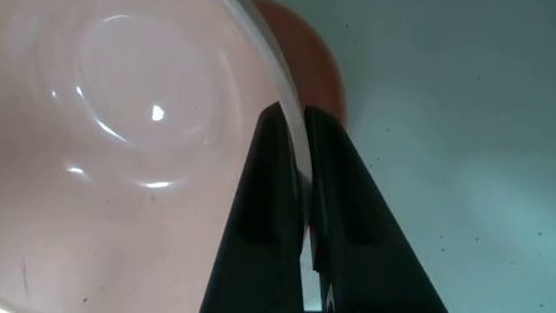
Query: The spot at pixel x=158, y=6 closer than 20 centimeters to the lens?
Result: Yep.
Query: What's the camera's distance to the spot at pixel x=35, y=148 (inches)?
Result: 6.4 inches.
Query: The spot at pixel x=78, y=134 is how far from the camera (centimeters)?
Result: 16.4 centimeters.
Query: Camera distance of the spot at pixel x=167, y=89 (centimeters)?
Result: 15.0 centimeters.
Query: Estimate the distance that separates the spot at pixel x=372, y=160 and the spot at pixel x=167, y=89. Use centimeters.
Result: 10.7 centimeters.
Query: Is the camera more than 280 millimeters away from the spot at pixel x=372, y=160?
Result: Nope.
